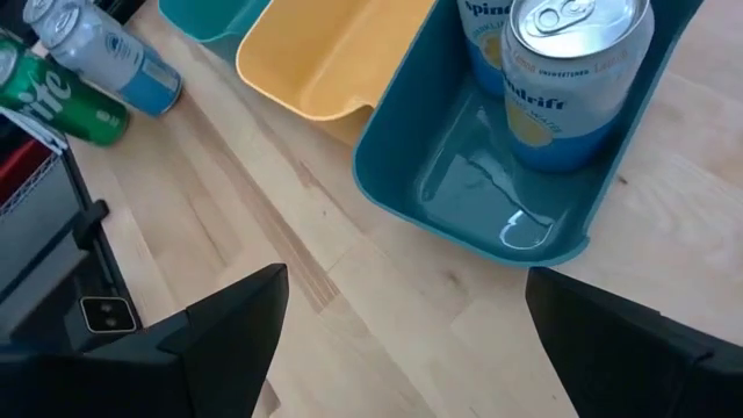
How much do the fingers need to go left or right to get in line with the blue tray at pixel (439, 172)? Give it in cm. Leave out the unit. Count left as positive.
-4.2
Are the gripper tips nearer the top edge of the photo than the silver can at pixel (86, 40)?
no
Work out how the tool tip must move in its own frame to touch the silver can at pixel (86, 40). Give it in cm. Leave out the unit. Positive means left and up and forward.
[29.0, 8.5, 30.2]
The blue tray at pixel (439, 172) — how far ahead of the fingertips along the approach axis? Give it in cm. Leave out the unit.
19.3
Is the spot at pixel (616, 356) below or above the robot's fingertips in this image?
below
